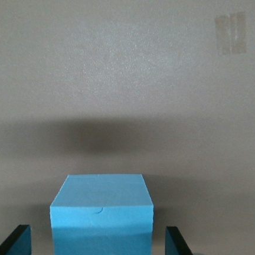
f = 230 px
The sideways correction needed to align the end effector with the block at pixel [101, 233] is 3 mm to the right.
